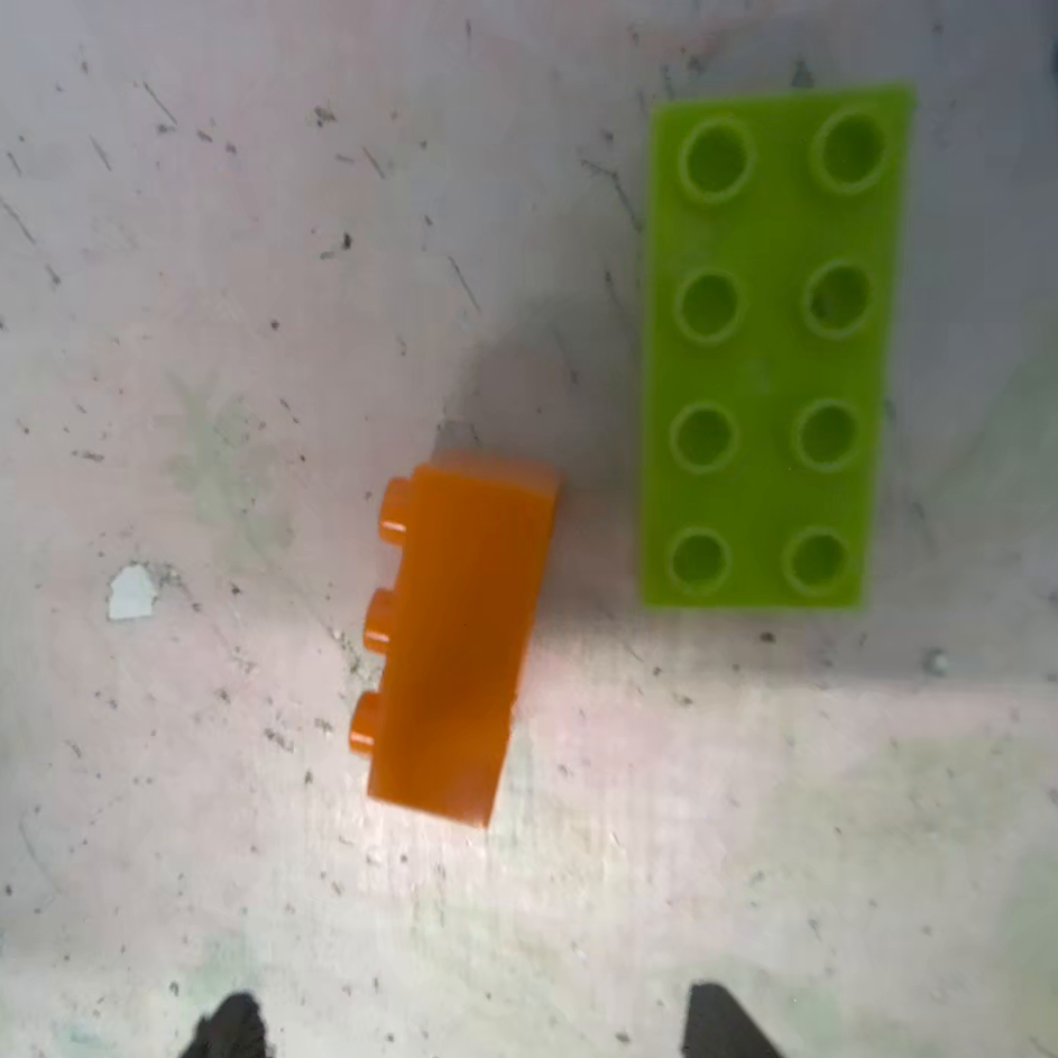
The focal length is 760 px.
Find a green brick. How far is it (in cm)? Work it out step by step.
Location: (772, 175)
Endpoints: (644, 339), (885, 352)
Span in pixels = sqrt((885 - 644)^2 + (352 - 339)^2) = 241 px
Actual span: about 3.2 cm
Depth = focal length * actual span / span in pixels = 760 * 3.2 / 241 = 10.1 cm
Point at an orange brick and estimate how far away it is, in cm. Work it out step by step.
Location: (480, 525)
Endpoints: (366, 617), (525, 649)
Span in pixels = sqrt((525 - 366)^2 + (649 - 617)^2) = 162 px
Actual span: about 2.6 cm
Depth = focal length * actual span / span in pixels = 760 * 2.6 / 162 = 12.2 cm
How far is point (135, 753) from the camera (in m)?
0.162
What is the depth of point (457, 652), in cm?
11.5
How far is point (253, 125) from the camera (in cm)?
12.9
